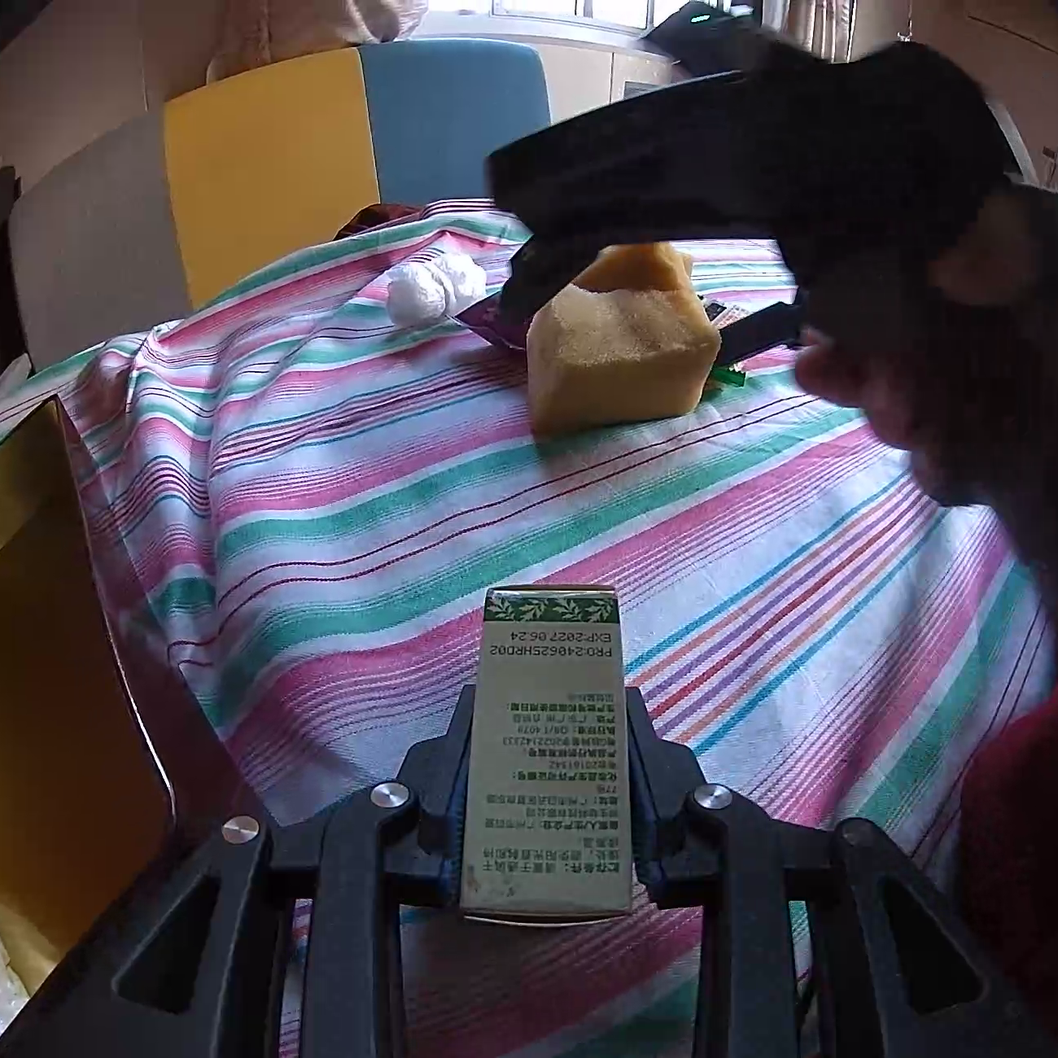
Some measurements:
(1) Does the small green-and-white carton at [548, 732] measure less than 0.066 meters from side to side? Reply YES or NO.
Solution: YES
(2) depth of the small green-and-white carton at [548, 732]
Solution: approximately 88 millimeters
